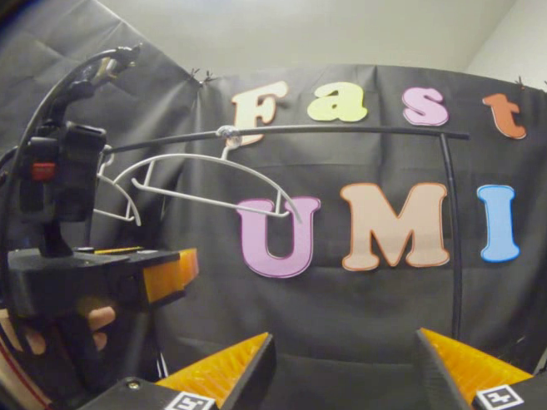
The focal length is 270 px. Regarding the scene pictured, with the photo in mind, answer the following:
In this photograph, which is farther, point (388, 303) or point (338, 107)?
point (338, 107)

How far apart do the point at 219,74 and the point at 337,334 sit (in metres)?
1.530

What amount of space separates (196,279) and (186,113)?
82.3 centimetres

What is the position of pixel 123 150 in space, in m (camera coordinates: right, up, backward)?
(-0.387, 0.159, -0.580)

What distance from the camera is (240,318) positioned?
2.793 ft

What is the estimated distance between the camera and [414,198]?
77.3 centimetres

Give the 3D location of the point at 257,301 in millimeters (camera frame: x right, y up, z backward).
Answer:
(-67, -367, -854)

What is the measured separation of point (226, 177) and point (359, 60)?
1.811m

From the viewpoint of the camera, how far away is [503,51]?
3.432 feet

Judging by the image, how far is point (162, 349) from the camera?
0.859 metres

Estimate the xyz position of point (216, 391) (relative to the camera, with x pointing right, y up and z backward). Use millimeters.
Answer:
(-32, -89, -87)

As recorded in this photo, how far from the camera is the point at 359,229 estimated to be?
0.810 metres

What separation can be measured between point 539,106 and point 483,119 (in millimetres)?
448

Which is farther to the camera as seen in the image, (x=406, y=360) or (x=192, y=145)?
(x=192, y=145)

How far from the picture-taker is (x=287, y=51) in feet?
6.260

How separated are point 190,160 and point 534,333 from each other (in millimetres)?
1605

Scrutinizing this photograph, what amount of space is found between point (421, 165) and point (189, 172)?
35.05 inches

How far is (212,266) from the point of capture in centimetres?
93.3

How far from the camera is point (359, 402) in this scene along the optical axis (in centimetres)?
62.9

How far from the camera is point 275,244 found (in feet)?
2.952

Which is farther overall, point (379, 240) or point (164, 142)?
point (379, 240)
